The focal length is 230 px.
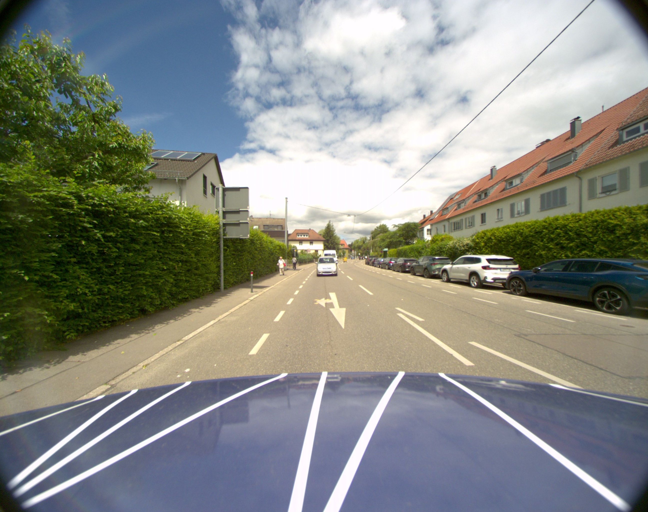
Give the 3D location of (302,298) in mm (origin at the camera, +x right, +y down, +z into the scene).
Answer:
(-910, 1633, 9283)

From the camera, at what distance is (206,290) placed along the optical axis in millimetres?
8675

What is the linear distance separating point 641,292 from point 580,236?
20.0ft

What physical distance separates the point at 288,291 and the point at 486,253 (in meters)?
13.7

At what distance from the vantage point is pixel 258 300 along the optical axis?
918 cm

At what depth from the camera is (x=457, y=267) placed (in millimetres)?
12575

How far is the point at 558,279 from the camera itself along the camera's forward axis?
7337mm

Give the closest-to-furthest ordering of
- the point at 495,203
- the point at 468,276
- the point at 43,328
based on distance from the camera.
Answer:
the point at 43,328 < the point at 468,276 < the point at 495,203

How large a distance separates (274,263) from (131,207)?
1609 centimetres

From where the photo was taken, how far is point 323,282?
1454 centimetres

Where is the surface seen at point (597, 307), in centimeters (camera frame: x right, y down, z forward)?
(757, 137, 632)

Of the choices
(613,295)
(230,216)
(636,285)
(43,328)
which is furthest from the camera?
(230,216)

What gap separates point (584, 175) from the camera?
17.0 meters

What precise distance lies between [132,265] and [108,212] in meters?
1.17

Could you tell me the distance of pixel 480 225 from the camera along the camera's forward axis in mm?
29299

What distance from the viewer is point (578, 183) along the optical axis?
17384 millimetres

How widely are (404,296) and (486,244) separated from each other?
10.7 metres

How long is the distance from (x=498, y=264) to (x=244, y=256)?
12455 millimetres

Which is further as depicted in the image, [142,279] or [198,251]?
[198,251]

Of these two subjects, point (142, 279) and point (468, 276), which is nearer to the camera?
point (142, 279)

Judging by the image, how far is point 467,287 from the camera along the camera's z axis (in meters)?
12.4

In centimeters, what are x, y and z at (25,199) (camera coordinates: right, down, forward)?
(-428, -85, 325)

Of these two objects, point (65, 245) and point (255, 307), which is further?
point (255, 307)
